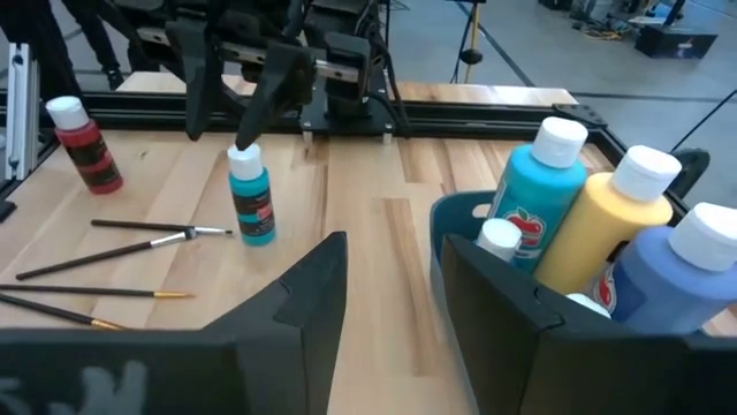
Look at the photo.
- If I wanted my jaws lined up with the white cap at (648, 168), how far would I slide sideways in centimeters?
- right: 14.6 centimetres
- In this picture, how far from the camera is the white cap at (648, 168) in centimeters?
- 20.5 centimetres
